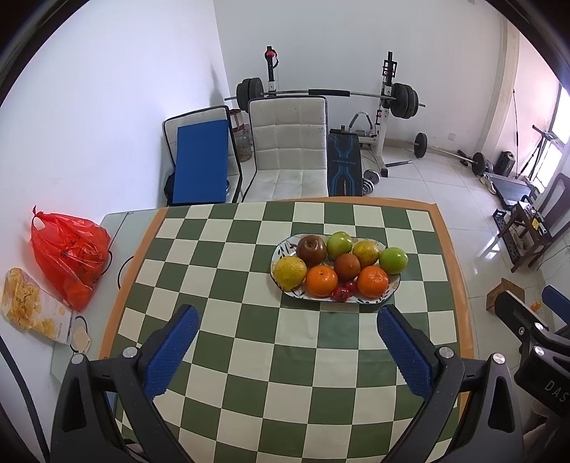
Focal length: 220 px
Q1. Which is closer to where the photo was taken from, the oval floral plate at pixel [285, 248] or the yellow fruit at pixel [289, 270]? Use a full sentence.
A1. For the oval floral plate at pixel [285, 248] versus the yellow fruit at pixel [289, 270], closer to the camera is the yellow fruit.

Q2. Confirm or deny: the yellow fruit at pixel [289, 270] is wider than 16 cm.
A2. no

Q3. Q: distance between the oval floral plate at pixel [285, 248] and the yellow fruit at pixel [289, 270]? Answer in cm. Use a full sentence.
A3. The straight-line distance between the oval floral plate at pixel [285, 248] and the yellow fruit at pixel [289, 270] is 9.1 cm.

